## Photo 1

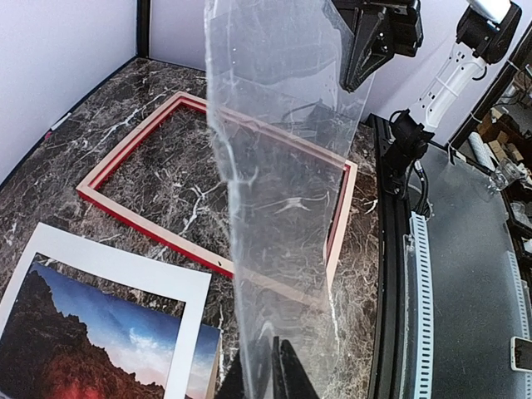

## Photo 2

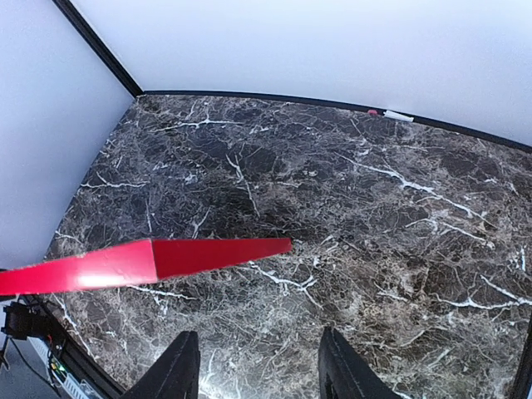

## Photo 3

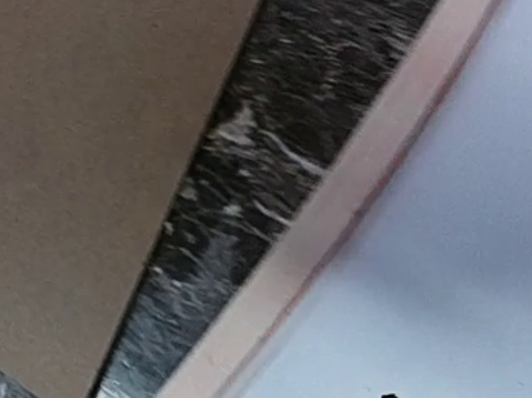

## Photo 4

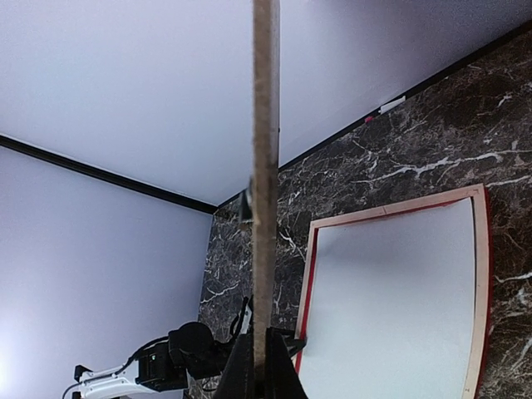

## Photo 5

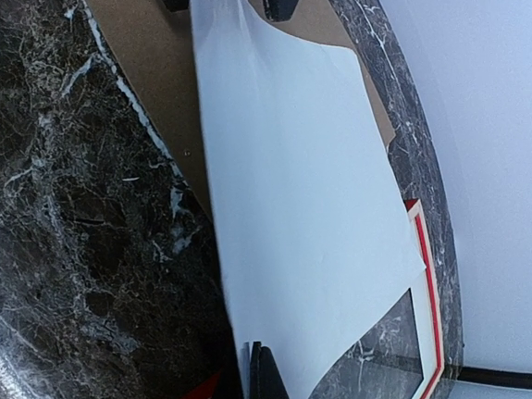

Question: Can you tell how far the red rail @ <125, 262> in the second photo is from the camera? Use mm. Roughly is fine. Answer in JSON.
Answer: {"estimate_mm": 134}

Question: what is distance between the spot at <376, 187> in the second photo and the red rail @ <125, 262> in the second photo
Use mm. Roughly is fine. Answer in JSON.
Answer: {"estimate_mm": 436}

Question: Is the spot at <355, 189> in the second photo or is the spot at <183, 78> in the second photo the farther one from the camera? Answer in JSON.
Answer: {"estimate": "spot at <183, 78> in the second photo"}

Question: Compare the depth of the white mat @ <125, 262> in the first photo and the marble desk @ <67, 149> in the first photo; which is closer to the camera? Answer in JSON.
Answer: {"estimate": "white mat"}

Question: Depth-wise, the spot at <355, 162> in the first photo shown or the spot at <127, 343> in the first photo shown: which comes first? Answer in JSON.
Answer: {"estimate": "spot at <127, 343> in the first photo shown"}

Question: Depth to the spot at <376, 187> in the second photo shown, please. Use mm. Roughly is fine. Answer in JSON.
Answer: {"estimate_mm": 469}

